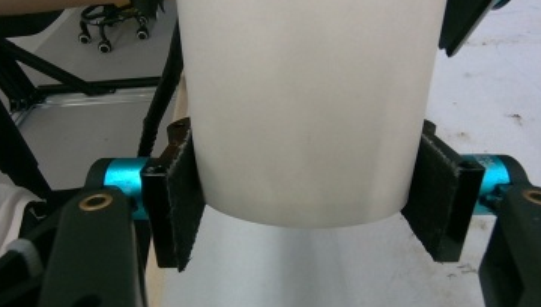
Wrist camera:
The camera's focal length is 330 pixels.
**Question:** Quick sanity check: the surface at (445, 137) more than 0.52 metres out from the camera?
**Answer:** nope

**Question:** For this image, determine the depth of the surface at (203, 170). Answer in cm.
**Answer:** I'd say 8.5 centimetres.

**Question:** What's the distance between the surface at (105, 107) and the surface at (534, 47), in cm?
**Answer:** It comes to 142.2 centimetres.

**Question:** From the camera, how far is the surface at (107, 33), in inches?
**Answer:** Depth: 74.8 inches.

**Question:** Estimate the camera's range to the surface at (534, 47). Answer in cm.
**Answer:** It's 31.4 centimetres away.

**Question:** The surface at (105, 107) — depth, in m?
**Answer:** Approximately 1.372 metres.

